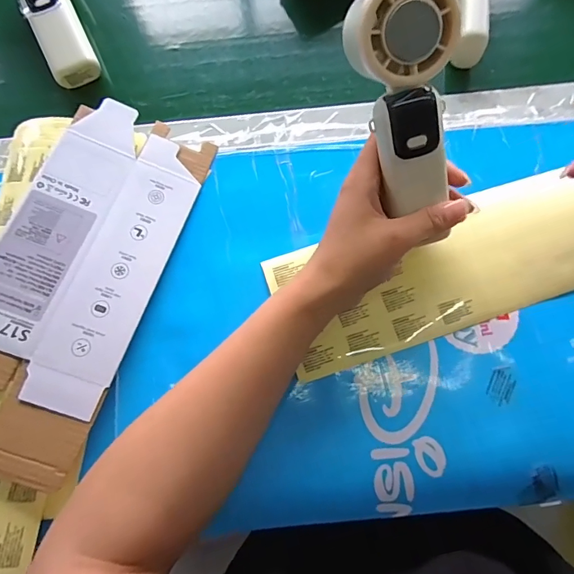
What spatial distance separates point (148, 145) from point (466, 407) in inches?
12.78

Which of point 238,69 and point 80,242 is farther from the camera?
point 238,69

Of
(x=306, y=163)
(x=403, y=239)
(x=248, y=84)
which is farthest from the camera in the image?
(x=248, y=84)

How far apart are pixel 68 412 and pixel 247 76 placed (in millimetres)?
326

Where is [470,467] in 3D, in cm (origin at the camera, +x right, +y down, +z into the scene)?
(12.9, 12.6, 30.2)

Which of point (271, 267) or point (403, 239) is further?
point (271, 267)

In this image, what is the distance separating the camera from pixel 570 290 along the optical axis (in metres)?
0.315

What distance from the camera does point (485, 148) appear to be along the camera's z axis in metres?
0.354

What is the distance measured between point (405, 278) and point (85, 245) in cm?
24.9

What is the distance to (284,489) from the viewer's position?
300mm

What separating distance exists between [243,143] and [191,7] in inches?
7.34

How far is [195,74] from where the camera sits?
0.401 m

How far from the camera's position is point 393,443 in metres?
0.307

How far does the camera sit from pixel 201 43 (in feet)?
1.345

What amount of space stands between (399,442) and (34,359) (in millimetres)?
265

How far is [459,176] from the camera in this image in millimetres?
282

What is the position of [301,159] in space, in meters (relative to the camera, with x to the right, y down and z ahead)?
(0.013, -0.111, 0.357)

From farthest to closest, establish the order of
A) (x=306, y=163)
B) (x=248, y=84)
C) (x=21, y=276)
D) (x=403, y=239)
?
(x=248, y=84) > (x=306, y=163) > (x=21, y=276) > (x=403, y=239)

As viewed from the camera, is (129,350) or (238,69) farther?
(238,69)

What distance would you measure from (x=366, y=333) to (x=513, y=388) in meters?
0.112

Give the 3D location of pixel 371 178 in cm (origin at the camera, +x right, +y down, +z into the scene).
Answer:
(5.6, -7.2, 27.4)

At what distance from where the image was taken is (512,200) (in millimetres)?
330

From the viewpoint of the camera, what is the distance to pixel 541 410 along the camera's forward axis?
0.307 m
